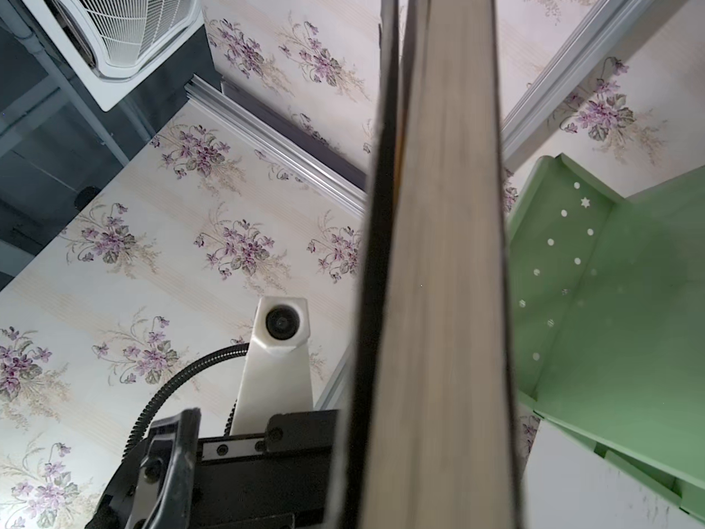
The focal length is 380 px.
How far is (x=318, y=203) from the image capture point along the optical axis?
32.66 inches

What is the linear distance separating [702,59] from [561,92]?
0.14 meters

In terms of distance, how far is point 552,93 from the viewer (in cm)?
36.1

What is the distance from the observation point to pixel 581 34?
11.86 inches

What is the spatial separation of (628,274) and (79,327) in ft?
2.68

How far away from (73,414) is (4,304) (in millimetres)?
208

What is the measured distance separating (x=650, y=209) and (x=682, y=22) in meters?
0.19

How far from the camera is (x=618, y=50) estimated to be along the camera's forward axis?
0.36 metres

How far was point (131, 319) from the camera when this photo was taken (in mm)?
736

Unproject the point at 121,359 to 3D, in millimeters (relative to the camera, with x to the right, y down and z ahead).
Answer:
(-390, 151, 719)

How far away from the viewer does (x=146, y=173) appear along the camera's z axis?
0.80m

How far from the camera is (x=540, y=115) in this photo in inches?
15.27

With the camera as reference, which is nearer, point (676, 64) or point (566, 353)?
point (566, 353)

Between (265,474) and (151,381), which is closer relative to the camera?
(265,474)

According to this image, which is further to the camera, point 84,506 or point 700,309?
point 84,506

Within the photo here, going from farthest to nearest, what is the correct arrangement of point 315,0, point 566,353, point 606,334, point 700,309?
point 315,0
point 566,353
point 606,334
point 700,309

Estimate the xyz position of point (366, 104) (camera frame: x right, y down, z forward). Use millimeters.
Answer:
(29, -268, 674)

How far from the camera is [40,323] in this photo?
714 millimetres

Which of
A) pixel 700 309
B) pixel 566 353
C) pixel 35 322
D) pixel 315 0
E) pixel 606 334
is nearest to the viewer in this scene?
pixel 700 309

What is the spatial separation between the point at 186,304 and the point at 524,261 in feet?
2.09

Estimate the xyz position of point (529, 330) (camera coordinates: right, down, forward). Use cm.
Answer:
(15.1, 5.2, 30.5)

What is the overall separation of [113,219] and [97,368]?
24.9 cm

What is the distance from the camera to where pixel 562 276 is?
1.025 ft
